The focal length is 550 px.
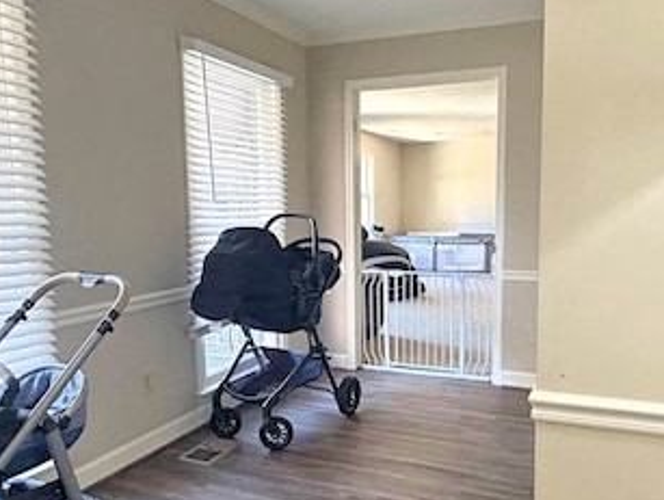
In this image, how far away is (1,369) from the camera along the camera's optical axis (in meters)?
1.85

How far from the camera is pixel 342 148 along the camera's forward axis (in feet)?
14.7

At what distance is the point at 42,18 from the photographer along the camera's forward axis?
257 centimetres

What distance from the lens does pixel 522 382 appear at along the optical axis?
390 centimetres

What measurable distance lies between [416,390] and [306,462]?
1.30 metres

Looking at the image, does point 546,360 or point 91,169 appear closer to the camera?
point 546,360

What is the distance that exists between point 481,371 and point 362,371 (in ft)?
3.15

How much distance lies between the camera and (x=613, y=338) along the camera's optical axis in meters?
1.25

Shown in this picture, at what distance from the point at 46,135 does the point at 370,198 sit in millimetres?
8362

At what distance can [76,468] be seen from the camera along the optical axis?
268 centimetres

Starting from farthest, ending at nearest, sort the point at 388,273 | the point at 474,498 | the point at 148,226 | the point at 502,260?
the point at 388,273, the point at 502,260, the point at 148,226, the point at 474,498

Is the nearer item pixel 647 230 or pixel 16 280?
pixel 647 230

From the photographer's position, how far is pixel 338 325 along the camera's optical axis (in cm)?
465

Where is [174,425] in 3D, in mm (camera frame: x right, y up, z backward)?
(-874, -1012, -3255)

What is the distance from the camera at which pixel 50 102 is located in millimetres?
2590

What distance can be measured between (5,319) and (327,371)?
1.71m

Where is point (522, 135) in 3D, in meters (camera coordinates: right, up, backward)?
(1.37, 0.80, -3.84)

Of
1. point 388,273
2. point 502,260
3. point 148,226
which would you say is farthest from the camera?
point 388,273

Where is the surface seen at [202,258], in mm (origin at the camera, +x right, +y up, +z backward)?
(-762, -64, -3503)

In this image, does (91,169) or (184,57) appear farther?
(184,57)

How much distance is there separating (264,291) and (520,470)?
163cm

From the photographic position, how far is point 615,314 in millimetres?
1239

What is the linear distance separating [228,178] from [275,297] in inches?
40.0
